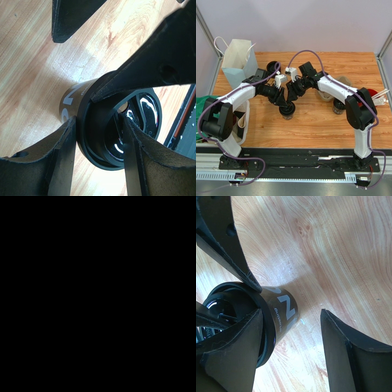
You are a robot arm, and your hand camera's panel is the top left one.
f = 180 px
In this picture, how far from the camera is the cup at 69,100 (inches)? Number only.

7.4

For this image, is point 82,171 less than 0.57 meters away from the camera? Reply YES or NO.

YES

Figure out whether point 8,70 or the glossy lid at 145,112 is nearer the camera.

glossy lid at 145,112

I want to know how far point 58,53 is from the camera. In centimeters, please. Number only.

21.9

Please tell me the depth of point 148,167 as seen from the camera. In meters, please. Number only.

0.064

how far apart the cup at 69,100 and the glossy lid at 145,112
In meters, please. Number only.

0.080

